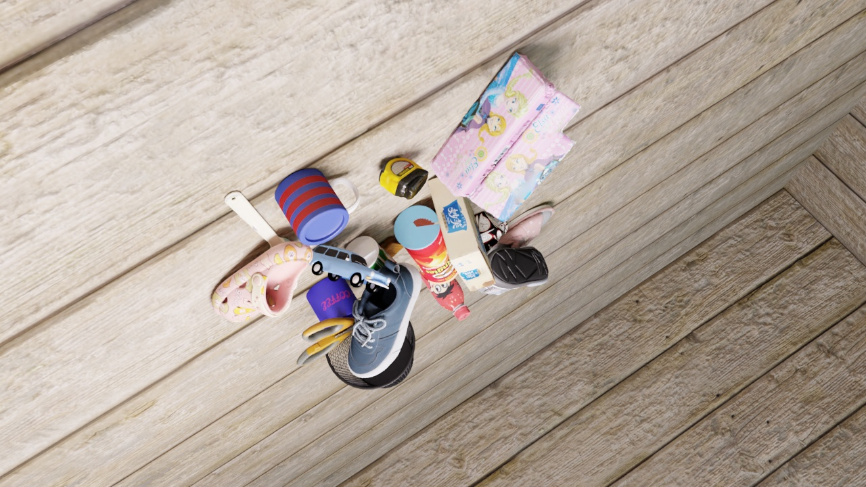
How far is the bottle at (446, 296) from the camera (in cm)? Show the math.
Edge pixels: (423, 277), (469, 315)
Actual size across the line of sight ≈ 12.7 cm
Size in the image = √((469 - 423)² + (315 - 277)²) = 60 px
Focal length ≈ 620 px
Depth = focal length · actual size / size in the image = 620 · 12.7 / 60 = 131.2 cm
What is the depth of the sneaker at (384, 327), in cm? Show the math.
Edge pixels: (397, 262), (364, 378)
Actual size across the line of sight ≈ 20.4 cm
Size in the image = √((397 - 364)² + (378 - 262)²) = 121 px
Depth = focal length · actual size / size in the image = 620 · 20.4 / 121 = 104.5 cm
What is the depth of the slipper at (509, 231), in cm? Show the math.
Edge pixels: (474, 220), (554, 211)
Actual size across the line of sight ≈ 18.7 cm
Size in the image = √((554 - 474)² + (220 - 211)²) = 81 px
Depth = focal length · actual size / size in the image = 620 · 18.7 / 81 = 143.1 cm
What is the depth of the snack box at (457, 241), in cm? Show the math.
Edge pixels: (437, 177), (472, 291)
Actual size across the line of sight ≈ 21.3 cm
Size in the image = √((472 - 437)² + (291 - 177)²) = 119 px
Depth = focal length · actual size / size in the image = 620 · 21.3 / 119 = 111.0 cm
